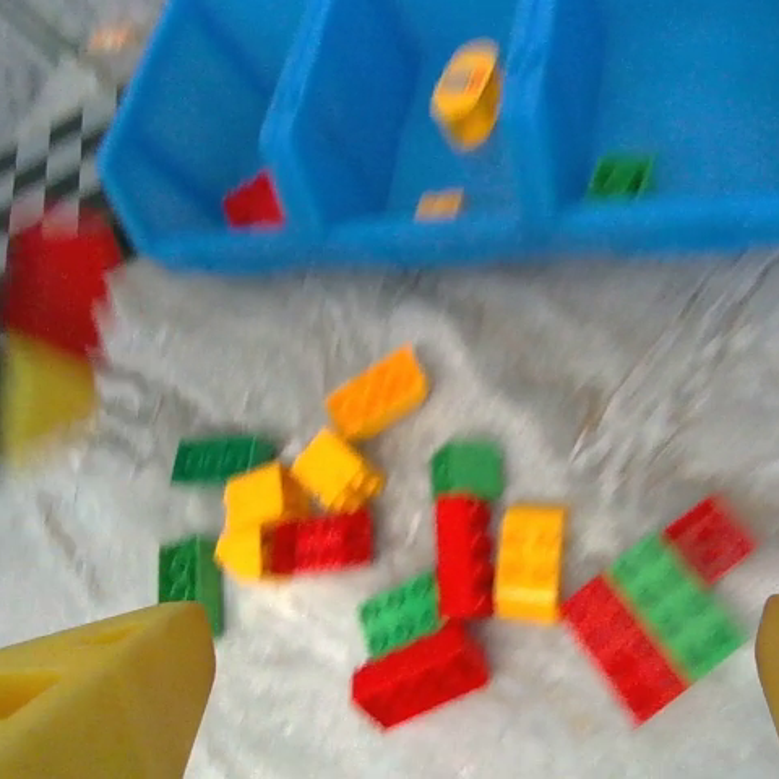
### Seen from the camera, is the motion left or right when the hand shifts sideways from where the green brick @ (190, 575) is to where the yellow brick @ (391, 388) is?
right

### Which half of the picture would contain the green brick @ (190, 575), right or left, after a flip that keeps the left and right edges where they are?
left

